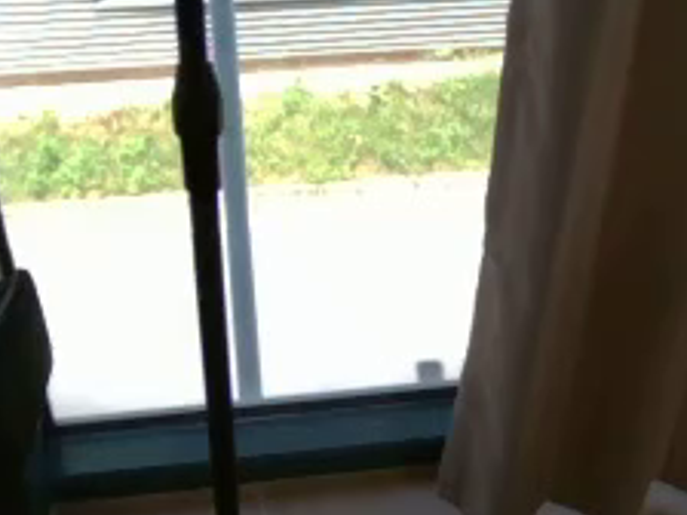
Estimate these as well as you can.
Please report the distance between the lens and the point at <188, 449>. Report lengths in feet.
4.6
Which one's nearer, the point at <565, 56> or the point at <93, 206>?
point at <565, 56>
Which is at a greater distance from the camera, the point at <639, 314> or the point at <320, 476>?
point at <320, 476>
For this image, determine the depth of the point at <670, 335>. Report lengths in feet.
3.7
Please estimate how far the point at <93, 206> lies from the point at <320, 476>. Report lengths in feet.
1.7
